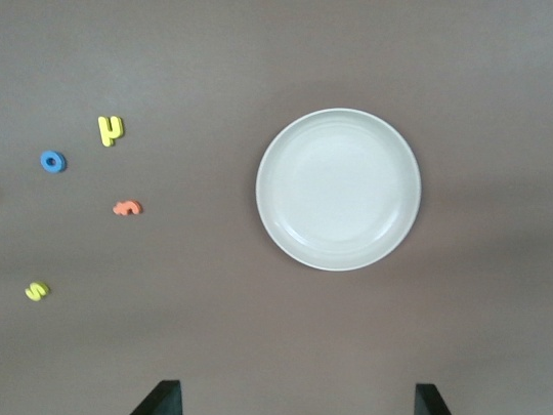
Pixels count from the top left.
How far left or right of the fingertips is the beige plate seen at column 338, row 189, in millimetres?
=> right 27 millimeters
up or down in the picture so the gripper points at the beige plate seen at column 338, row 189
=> up
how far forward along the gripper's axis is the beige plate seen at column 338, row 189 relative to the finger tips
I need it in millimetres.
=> 347 millimeters
